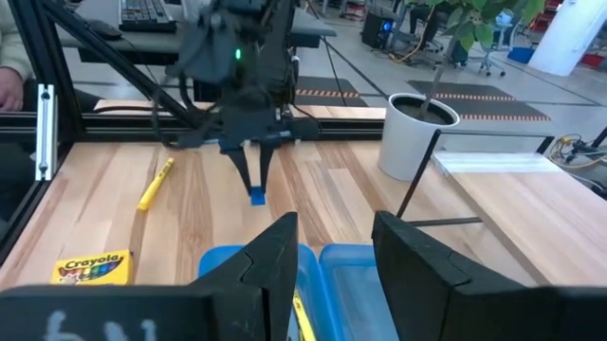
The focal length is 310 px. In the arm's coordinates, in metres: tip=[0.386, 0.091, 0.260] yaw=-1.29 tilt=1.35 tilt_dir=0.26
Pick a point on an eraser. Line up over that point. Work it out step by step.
Eraser: at (256, 197)
Where the gripper would land: below the picture
Error right in the picture ≈ -0.064 m
Error up in the picture ≈ 0.279 m
Picture right, in the arm's axes = (cos(yaw), sin(yaw)) = (cos(-1.29), sin(-1.29)) = (0.277, -0.961)
Picture up, in the arm's axes = (-sin(yaw), cos(yaw)) = (0.961, 0.277)
Move = error right · picture right + error up · picture up = -0.064 · (0.277, -0.961) + 0.279 · (0.961, 0.277) = (0.250, 0.139) m
Target = tip + move = (0.386, 0.091) + (0.250, 0.139) = (0.636, 0.230) m
Distance to move = √(0.250² + 0.139²) = 0.286 m
Lined up before moving (within 0.02 m)? 0.286 ≥ 0.02, so no
